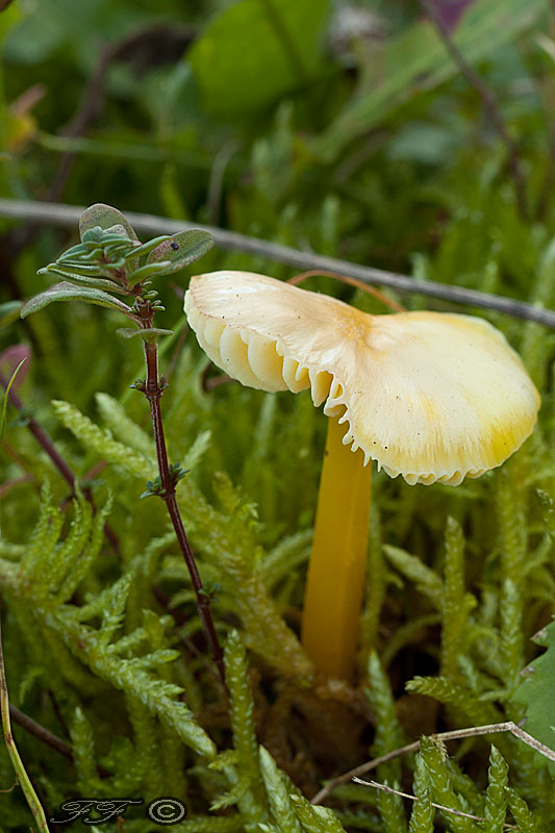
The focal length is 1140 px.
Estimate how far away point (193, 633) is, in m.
0.13
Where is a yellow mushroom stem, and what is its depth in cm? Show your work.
Pixel: (337, 558)
Endpoints: (329, 675), (346, 425)
Size in the image = √((346 - 329)² + (675 - 425)²) = 251 px
Actual size ≈ 2.6 cm
Depth = focal length · actual size / size in the image = 1140 · 2.6 / 251 = 11.8 cm
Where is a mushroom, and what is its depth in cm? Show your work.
Pixel: (369, 411)
Endpoints: (316, 293), (350, 674)
Size in the image = √((350 - 316)² + (674 - 293)²) = 383 px
Actual size ≈ 3.5 cm
Depth = focal length · actual size / size in the image = 1140 · 3.5 / 383 = 10.4 cm
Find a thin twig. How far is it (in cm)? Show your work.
Pixel: (171, 504)
Endpoints: (146, 323), (224, 685)
Size in the image = √((224 - 146)² + (685 - 323)²) = 370 px
Actual size ≈ 3.3 cm
Depth = focal length · actual size / size in the image = 1140 · 3.3 / 370 = 10.2 cm
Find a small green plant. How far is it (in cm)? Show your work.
Pixel: (133, 283)
Endpoints: (100, 204), (221, 675)
Size in the image = √((221 - 100)² + (675 - 204)²) = 486 px
Actual size ≈ 3.9 cm
Depth = focal length · actual size / size in the image = 1140 · 3.9 / 486 = 9.1 cm
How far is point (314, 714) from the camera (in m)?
0.12
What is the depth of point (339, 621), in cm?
11.8
